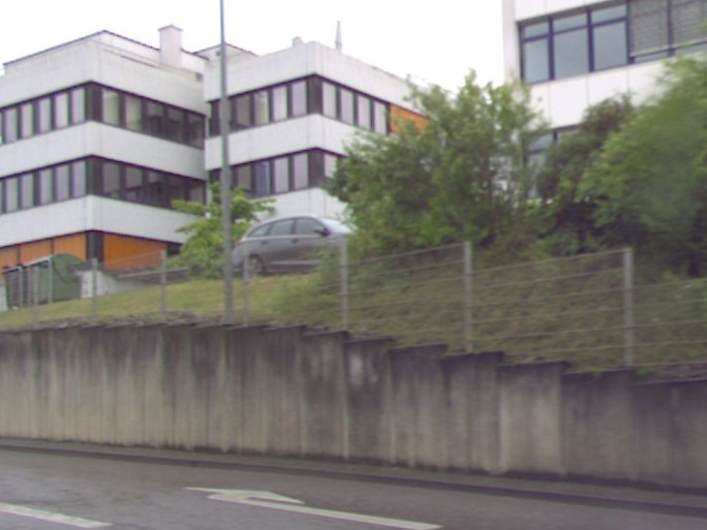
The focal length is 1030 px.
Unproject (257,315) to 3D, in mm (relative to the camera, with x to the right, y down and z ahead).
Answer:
(-1390, 766, 16540)

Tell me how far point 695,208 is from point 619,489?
12.6ft

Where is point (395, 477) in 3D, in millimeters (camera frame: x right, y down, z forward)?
(508, 2471, 12379)

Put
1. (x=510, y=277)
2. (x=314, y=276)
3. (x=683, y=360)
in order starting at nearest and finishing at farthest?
(x=683, y=360) → (x=510, y=277) → (x=314, y=276)

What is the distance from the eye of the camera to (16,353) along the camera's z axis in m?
22.7

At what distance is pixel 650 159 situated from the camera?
12.8m

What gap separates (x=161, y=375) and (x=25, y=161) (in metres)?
35.6

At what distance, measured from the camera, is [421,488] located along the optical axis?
11969 millimetres

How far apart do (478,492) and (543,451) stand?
847 mm

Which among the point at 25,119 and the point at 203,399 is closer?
the point at 203,399

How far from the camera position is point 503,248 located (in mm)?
15611

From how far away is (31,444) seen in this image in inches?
838

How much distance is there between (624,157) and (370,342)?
4.11m

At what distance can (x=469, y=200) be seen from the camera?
56.2 feet

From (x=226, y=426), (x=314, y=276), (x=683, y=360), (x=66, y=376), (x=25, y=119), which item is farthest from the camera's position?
(x=25, y=119)

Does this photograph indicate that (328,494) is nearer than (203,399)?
Yes

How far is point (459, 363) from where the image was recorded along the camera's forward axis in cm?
1240

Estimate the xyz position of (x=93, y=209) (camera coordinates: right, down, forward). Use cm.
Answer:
(-1079, -224, 4825)

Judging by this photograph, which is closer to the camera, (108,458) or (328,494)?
(328,494)

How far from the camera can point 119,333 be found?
1929 cm

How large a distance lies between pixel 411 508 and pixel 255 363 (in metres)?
4.03

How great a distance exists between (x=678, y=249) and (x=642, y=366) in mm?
2840

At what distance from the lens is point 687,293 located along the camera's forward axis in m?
11.9
